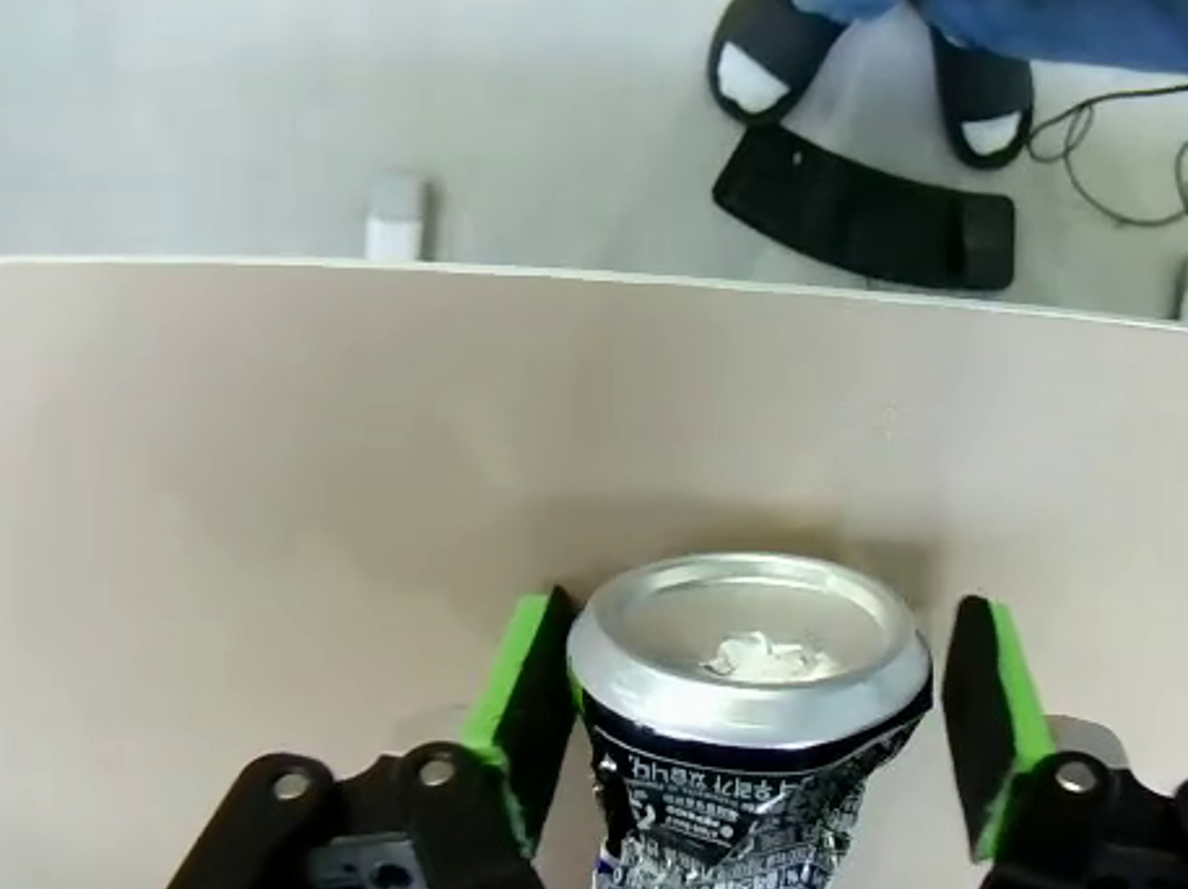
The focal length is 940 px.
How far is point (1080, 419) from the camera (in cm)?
16.0
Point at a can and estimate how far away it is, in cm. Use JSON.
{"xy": [752, 684], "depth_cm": 11.4}
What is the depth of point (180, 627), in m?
0.147
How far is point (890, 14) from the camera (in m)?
0.955
